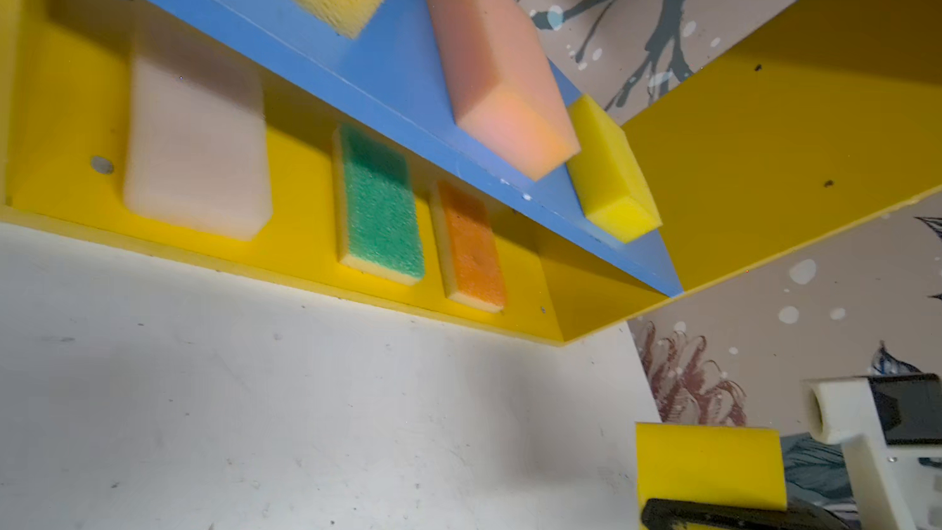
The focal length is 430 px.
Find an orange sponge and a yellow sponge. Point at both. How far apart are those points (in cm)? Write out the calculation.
Orange sponge: at (471, 269), depth ≈ 38.8 cm
Yellow sponge: at (606, 174), depth ≈ 28.7 cm
Difference in the image plane ≈ 9.0 cm
Depth difference = 38.8 − 28.7 = 10.1 cm
Straight-line distance = √(difference in the image plane² + depth difference²) = √(9.0² + 10.1²) = 13.5 cm
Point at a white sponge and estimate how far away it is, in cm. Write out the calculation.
Pixel: (196, 181)
Opposite edges: (130, 119), (266, 128)
Apparent span = √((266 − 130)² + (128 − 119)²) = 136 px
True span ≈ 7.4 cm
Distance = focal length × true span ÷ apparent span = 430 × 7.4 ÷ 136 = 23.4 cm
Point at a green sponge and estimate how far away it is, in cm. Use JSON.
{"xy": [378, 218], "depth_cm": 32.4}
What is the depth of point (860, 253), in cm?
57.8
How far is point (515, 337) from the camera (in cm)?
45.9
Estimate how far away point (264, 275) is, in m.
0.269
